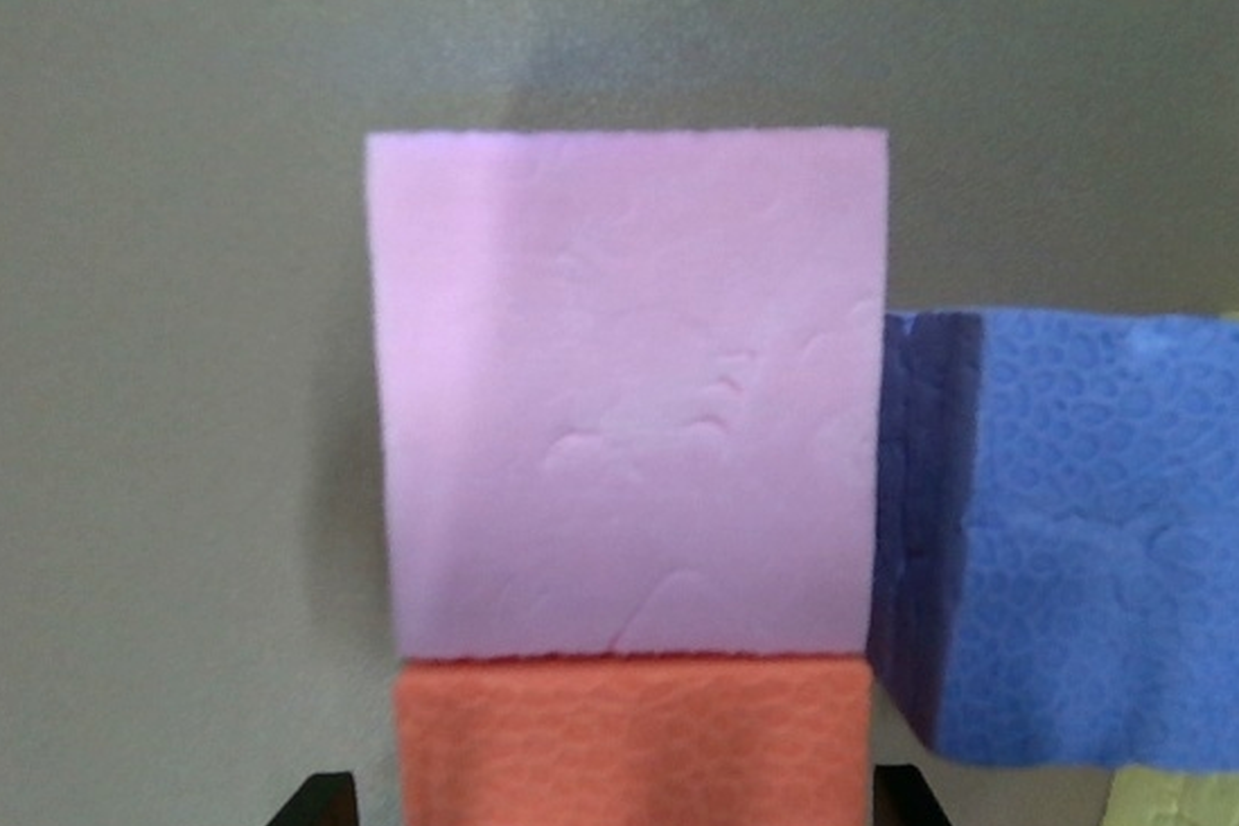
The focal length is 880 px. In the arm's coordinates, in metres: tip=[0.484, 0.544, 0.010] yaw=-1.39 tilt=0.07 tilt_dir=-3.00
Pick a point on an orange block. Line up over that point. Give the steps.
Orange block: at (639, 820)
Where the gripper would land: (620, 779)
Offset right in the image ≈ 0.006 m
Offset up in the image ≈ 0.025 m (measured in the arm's xy plane; from this camera angle, the point appears below the landing spot)
Image right, in the arm's axes = (cos(yaw), sin(yaw)) = (cos(-1.39), sin(-1.39)) = (0.180, -0.984)
Image up, in the arm's axes = (-sin(yaw), cos(yaw)) = (0.984, 0.180)
Move = offset right × image right + offset up × image up = 0.006 × (0.180, -0.984) + 0.025 × (0.984, 0.180) = (0.026, -0.001) m
Goal = tip + move = (0.484, 0.544) + (0.026, -0.001) = (0.510, 0.543) m
Distance to move = √(0.026² + (-0.001)²) = 0.026 m
Lined up already (within 0.02 m)? 0.026 ≥ 0.02, so no
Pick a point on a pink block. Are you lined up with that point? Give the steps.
Pink block: at (628, 391)
Where the gripper would land: (620, 779)
Offset right in the image ≈ 0.005 m
Offset up in the image ≈ 0.078 m
Image right, in the arm's axes = (cos(yaw), sin(yaw)) = (cos(-1.39), sin(-1.39)) = (0.180, -0.984)
Image up, in the arm's axes = (-sin(yaw), cos(yaw)) = (0.984, 0.180)
Move = offset right × image right + offset up × image up = 0.005 × (0.180, -0.984) + 0.078 × (0.984, 0.180) = (0.078, 0.009) m
Goal = tip + move = (0.484, 0.544) + (0.078, 0.009) = (0.562, 0.553) m
Distance to move = √(0.078² + 0.009²) = 0.079 m
Lined up (within 0.02 m)? 0.079 ≥ 0.02, so no
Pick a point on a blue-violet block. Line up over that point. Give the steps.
Blue-violet block: at (1136, 538)
Where the gripper would land: (620, 779)
Offset right in the image ≈ 0.066 m
Offset up in the image ≈ 0.060 m
Image right, in the arm's axes = (cos(yaw), sin(yaw)) = (cos(-1.39), sin(-1.39)) = (0.180, -0.984)
Image up, in the arm's axes = (-sin(yaw), cos(yaw)) = (0.984, 0.180)
Move = offset right × image right + offset up × image up = 0.066 × (0.180, -0.984) + 0.060 × (0.984, 0.180) = (0.071, -0.054) m
Goal = tip + move = (0.484, 0.544) + (0.071, -0.054) = (0.555, 0.490) m
Distance to move = √(0.071² + (-0.054)²) = 0.089 m
Lined up already (within 0.02 m)? 0.089 ≥ 0.02, so no
